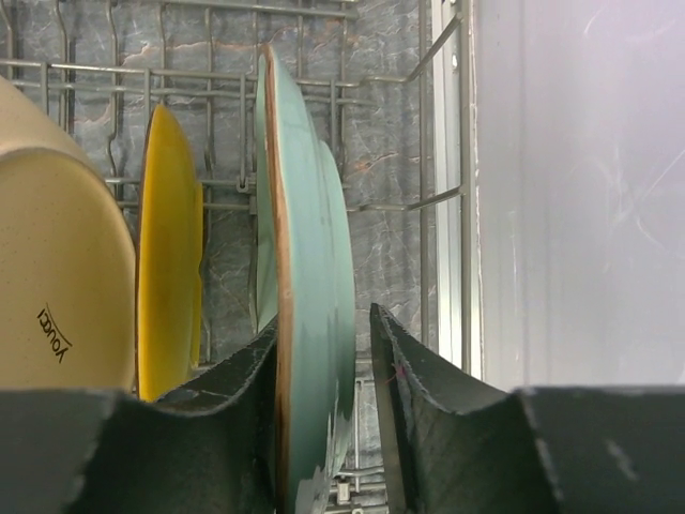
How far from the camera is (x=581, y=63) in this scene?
23.0 centimetres

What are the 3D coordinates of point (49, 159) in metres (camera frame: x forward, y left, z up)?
(0.155, 0.109, 0.037)

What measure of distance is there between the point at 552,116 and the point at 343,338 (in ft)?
0.746

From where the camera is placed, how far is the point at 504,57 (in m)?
0.300

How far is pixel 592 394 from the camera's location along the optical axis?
3.4 centimetres

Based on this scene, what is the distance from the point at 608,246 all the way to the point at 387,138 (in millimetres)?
152

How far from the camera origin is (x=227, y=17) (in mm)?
275

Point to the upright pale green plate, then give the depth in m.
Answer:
[311, 193], 0.094 m

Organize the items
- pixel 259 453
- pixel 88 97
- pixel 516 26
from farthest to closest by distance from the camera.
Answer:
pixel 516 26 → pixel 88 97 → pixel 259 453

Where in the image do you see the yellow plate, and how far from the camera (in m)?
(172, 246), 0.139 m

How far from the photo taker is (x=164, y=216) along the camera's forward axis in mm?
137

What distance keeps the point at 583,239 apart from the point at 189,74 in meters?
0.260

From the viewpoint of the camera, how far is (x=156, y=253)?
0.428 feet

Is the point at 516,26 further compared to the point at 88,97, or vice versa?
the point at 516,26

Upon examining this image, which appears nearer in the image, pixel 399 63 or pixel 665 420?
pixel 665 420

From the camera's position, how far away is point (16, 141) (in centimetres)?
14.0

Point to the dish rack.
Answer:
[466,161]

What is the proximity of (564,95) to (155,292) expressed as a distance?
0.246m

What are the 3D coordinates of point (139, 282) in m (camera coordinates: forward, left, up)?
(0.126, 0.061, -0.007)

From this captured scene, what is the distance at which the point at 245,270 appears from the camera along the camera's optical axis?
0.899 feet
